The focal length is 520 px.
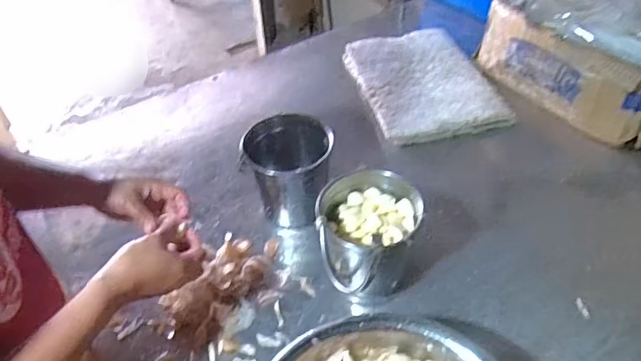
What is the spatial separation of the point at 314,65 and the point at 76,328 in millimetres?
780

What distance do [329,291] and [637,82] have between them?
589mm

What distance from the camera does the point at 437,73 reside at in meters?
1.046

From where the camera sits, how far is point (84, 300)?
1.670 feet

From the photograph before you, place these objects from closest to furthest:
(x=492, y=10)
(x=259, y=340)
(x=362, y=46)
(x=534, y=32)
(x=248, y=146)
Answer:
1. (x=259, y=340)
2. (x=248, y=146)
3. (x=534, y=32)
4. (x=492, y=10)
5. (x=362, y=46)

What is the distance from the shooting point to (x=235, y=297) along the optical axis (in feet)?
2.370

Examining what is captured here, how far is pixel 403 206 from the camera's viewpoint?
2.274ft

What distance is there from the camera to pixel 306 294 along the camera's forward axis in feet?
2.413

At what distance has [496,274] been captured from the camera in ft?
2.390

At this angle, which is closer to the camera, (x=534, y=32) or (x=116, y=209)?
(x=116, y=209)

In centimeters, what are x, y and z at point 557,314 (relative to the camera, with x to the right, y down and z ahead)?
(31.6, 17.8, 69.0)

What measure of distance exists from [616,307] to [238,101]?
2.453 ft

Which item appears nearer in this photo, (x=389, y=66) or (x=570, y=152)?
(x=570, y=152)

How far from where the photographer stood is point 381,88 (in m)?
1.023

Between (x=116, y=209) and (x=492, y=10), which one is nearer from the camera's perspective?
(x=116, y=209)

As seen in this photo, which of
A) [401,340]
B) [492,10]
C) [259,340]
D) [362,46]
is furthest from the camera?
[362,46]

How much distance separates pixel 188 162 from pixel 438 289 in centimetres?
49.0

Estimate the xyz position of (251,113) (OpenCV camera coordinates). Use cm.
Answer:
(-13.7, -13.2, 102.1)

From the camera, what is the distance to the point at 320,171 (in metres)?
0.785

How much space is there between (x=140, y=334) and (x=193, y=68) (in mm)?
2021

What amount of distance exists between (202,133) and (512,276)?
0.607 meters

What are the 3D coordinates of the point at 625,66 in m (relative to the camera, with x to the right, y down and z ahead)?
(0.480, -0.179, 0.812)

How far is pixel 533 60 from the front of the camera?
0.938 metres
